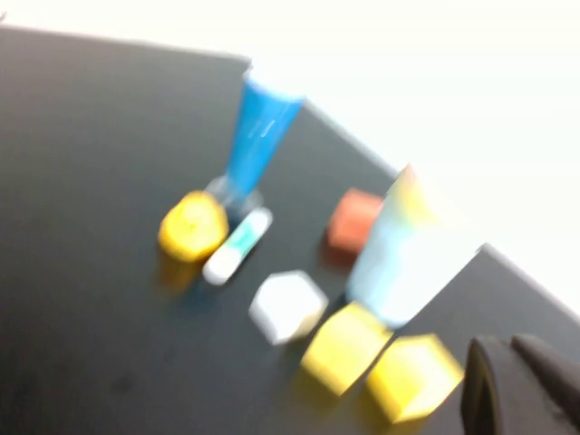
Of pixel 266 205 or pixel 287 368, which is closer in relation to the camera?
pixel 287 368

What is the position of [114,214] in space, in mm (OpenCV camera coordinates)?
(-122, -7, 399)

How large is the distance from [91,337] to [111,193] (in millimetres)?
140

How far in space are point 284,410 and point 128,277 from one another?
130 millimetres

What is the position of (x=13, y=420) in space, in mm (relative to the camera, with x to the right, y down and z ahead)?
(-126, 92, 258)

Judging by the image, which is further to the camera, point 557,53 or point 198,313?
point 557,53

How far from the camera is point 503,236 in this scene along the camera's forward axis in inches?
24.98

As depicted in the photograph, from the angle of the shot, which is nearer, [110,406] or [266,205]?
[110,406]

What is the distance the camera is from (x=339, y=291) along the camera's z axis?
42.3 centimetres

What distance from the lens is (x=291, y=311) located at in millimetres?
358

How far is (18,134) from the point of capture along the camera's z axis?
435 mm

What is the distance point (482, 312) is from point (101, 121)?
14.55 inches

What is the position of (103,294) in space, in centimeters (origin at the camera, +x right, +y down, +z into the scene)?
(-11.0, 4.3, 33.8)

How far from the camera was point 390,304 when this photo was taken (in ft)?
1.302

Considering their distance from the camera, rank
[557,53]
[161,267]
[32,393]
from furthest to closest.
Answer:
1. [557,53]
2. [161,267]
3. [32,393]

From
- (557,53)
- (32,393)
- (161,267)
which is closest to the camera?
(32,393)

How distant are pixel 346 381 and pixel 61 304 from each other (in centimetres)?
17.7

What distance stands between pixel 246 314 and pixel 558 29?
0.460m

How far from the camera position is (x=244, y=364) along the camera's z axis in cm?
32.7

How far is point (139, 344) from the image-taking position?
317 millimetres

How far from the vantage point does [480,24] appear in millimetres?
632

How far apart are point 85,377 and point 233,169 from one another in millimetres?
220

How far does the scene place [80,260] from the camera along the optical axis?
0.353 metres
